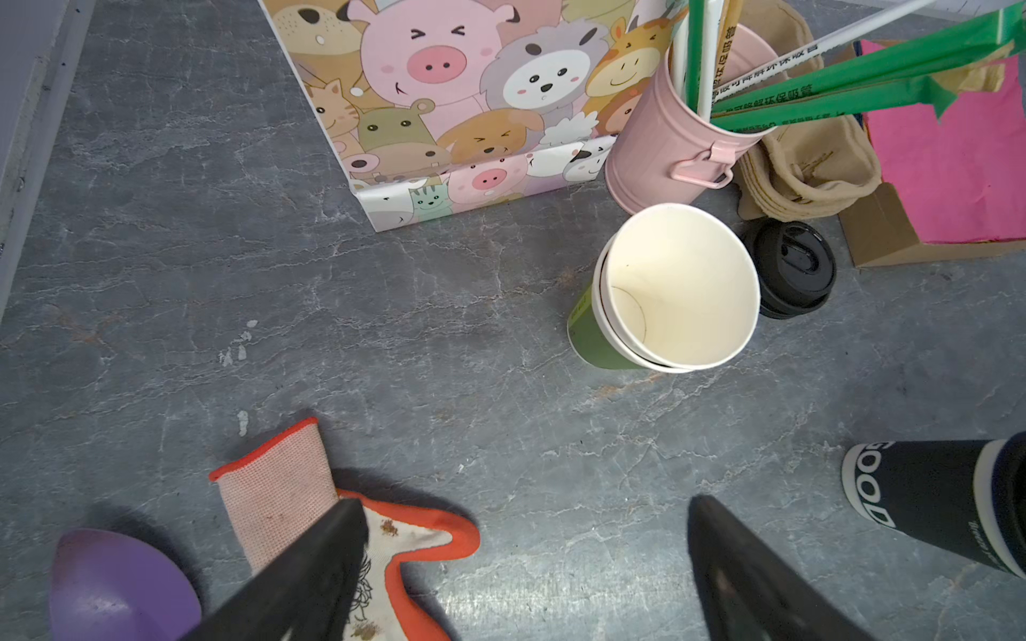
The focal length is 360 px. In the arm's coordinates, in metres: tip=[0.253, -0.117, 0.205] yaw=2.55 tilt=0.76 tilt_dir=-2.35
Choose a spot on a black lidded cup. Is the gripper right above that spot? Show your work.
Black lidded cup: at (933, 499)
Going straight down, the gripper lands at: (475, 457)
Offset right in the image ~ 0.320 m
Offset up in the image ~ -0.027 m
Image right, in the arm's axes = (cos(yaw), sin(yaw)) = (cos(2.55), sin(2.55)) = (-0.830, 0.558)
Image up, in the arm's axes = (-sin(yaw), cos(yaw)) = (-0.558, -0.830)
Move = offset right * image right + offset up * image up = 0.320 * (-0.830, 0.558) + (-0.027) * (-0.558, -0.830) = (-0.251, 0.201) m
New position = tip + move = (0.253, -0.117) + (-0.251, 0.201) = (0.002, 0.084) m
Distance to move = sqrt((-0.251)**2 + 0.201**2) = 0.322 m
Lined up (within 0.02 m)? 0.322 >= 0.02, so no
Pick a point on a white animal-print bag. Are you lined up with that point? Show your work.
White animal-print bag: at (443, 84)
Going straight down, the gripper lands at: (475, 457)
Offset right in the image ~ -0.028 m
Offset up in the image ~ 0.175 m
Image right, in the arm's axes = (cos(yaw), sin(yaw)) = (cos(2.55), sin(2.55)) = (-0.830, 0.558)
Image up, in the arm's axes = (-sin(yaw), cos(yaw)) = (-0.558, -0.830)
Move = offset right * image right + offset up * image up = -0.028 * (-0.830, 0.558) + 0.175 * (-0.558, -0.830) = (-0.074, -0.161) m
New position = tip + move = (0.253, -0.117) + (-0.074, -0.161) = (0.179, -0.278) m
Distance to move = sqrt((-0.074)**2 + (-0.161)**2) = 0.177 m
Lined up (within 0.02 m)? 0.177 >= 0.02, so no
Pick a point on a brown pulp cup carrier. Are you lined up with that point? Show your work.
Brown pulp cup carrier: at (816, 165)
Going straight down, the gripper lands at: (475, 457)
Offset right in the image ~ 0.309 m
Offset up in the image ~ 0.239 m
Image right, in the arm's axes = (cos(yaw), sin(yaw)) = (cos(2.55), sin(2.55)) = (-0.830, 0.558)
Image up, in the arm's axes = (-sin(yaw), cos(yaw)) = (-0.558, -0.830)
Move = offset right * image right + offset up * image up = 0.309 * (-0.830, 0.558) + 0.239 * (-0.558, -0.830) = (-0.390, -0.026) m
New position = tip + move = (0.253, -0.117) + (-0.390, -0.026) = (-0.137, -0.143) m
Distance to move = sqrt((-0.390)**2 + (-0.026)**2) = 0.391 m
Lined up (within 0.02 m)? 0.391 >= 0.02, so no
